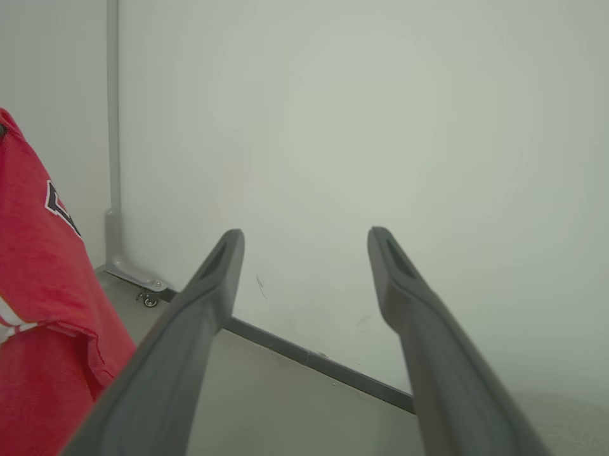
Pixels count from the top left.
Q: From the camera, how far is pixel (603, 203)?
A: 53.9 cm
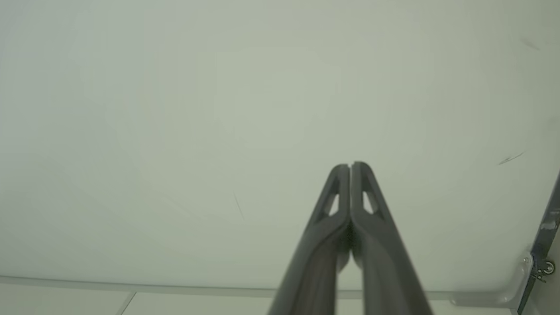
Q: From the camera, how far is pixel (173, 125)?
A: 84.4 cm
